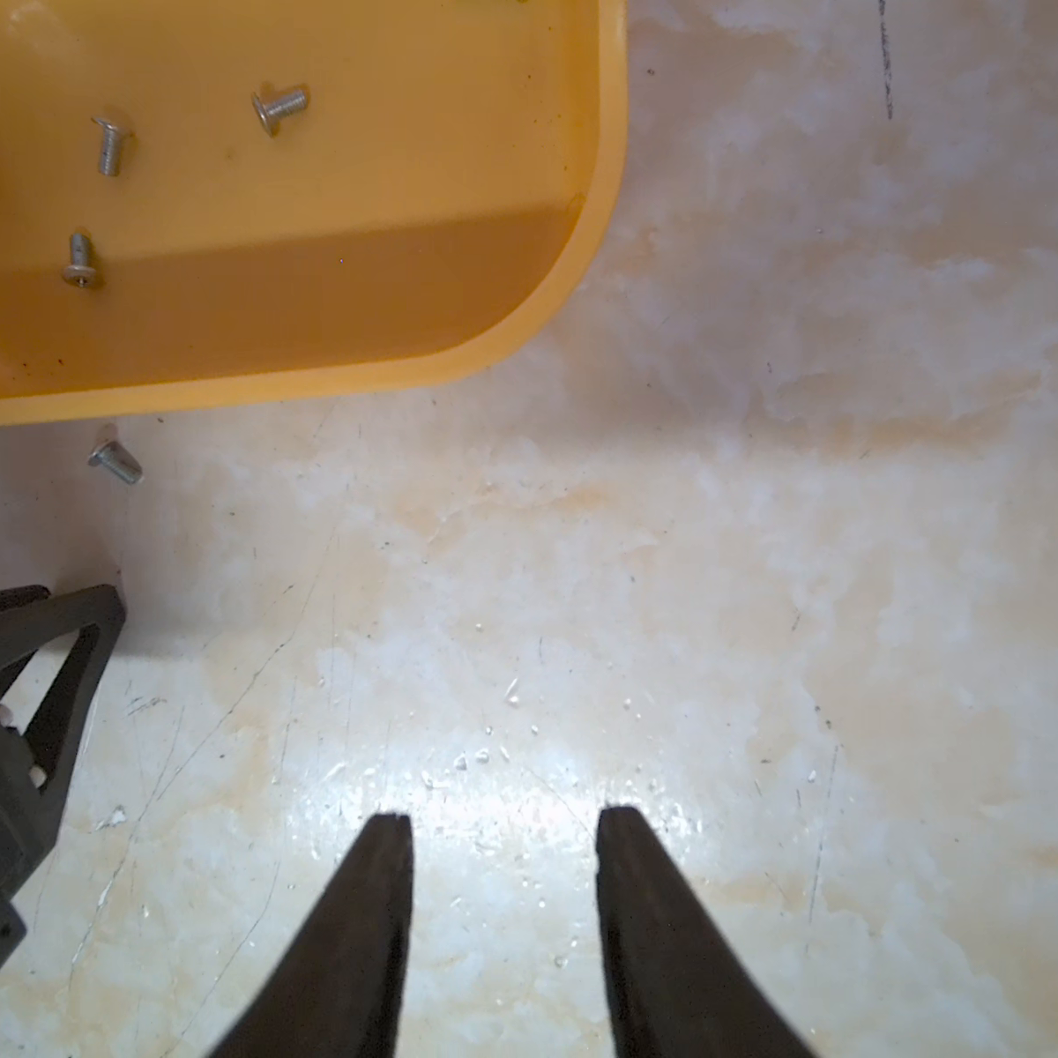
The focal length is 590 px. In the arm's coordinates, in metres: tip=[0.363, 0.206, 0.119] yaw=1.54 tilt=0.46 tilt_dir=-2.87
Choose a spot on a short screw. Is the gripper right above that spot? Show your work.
Short screw: pixel (117, 134)
Going straight down, the gripper lands at: (543, 671)
Error right in the picture ~ -0.142 m
Error up in the picture ~ 0.166 m
Picture right, in the arm's axes = (cos(yaw), sin(yaw)) = (cos(1.54), sin(1.54)) = (0.031, 1.000)
Picture up, in the arm's axes = (-sin(yaw), cos(yaw)) = (-1.000, 0.031)
Move = error right * picture right + error up * picture up = -0.142 * (0.031, 1.000) + 0.166 * (-1.000, 0.031) = (-0.170, -0.137) m
Target = tip + move = (0.363, 0.206) + (-0.170, -0.137) = (0.193, 0.069) m
Length of the move = sqrt((-0.170)**2 + (-0.137)**2) = 0.218 m
Lined up (within 0.02 m)? 0.218 >= 0.02, so no
